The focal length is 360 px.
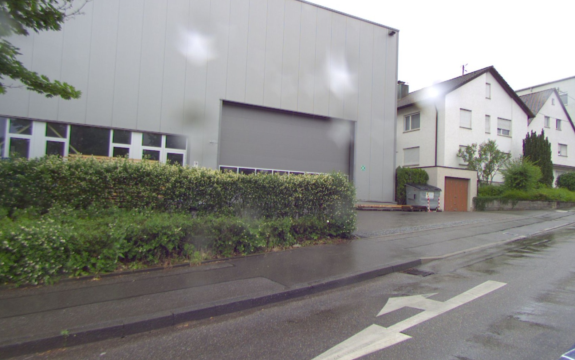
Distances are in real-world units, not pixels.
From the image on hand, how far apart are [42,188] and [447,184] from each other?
22285 mm

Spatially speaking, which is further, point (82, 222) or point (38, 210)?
point (38, 210)

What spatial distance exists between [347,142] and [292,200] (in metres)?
13.5

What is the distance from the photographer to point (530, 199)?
861 inches

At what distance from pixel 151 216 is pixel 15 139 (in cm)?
1106

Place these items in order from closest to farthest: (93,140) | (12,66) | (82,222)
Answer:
(82,222) → (12,66) → (93,140)

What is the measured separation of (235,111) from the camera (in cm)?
1837

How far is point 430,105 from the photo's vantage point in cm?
2814

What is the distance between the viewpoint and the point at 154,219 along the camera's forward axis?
6.17 m

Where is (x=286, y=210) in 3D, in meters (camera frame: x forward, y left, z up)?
(8.39, 0.03, -0.68)

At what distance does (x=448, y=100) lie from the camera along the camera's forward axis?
26793 mm

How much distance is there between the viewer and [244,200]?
8.12 metres

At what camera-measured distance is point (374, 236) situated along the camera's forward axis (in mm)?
9379

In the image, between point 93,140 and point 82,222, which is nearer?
point 82,222

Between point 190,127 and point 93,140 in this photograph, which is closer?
point 93,140

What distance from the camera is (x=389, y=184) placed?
868 inches

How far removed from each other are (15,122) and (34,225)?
11.5 metres

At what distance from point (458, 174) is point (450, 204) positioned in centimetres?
191

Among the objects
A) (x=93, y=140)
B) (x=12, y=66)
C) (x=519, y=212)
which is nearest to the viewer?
(x=12, y=66)

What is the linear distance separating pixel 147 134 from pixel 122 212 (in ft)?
33.7

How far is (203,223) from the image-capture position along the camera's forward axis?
6872 millimetres

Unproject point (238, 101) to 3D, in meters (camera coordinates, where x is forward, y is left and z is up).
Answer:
(18.27, 2.51, 3.80)

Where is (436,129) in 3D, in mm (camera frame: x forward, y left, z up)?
(27475, -11285, 3655)
